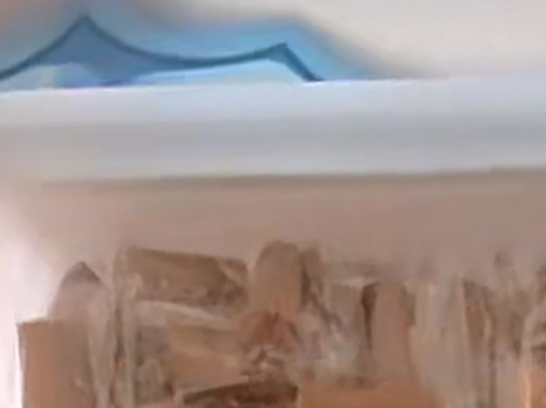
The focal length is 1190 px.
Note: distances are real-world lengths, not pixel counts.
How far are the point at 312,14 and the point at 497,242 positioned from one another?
0.372 feet

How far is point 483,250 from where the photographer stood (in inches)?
18.21

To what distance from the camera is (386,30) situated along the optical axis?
456 mm

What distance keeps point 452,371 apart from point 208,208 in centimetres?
10.9

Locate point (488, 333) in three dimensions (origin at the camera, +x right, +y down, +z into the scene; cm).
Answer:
(8.1, 4.8, 45.6)

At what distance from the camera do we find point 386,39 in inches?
17.93

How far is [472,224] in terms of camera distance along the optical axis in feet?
1.507

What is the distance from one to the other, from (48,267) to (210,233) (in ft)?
0.212

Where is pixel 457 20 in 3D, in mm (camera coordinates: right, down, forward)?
(70, -70, 452)

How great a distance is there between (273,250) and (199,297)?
3.8 cm

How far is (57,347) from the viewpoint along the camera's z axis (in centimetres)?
40.7

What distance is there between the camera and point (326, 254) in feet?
1.512

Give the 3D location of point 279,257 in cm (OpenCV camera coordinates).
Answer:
(0.3, 2.0, 45.6)

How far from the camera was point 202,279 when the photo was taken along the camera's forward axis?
17.24 inches

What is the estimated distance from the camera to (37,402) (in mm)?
405

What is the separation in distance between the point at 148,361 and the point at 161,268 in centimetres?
3.8

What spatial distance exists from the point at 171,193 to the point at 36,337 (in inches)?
3.20

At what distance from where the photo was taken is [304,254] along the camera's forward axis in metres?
0.456
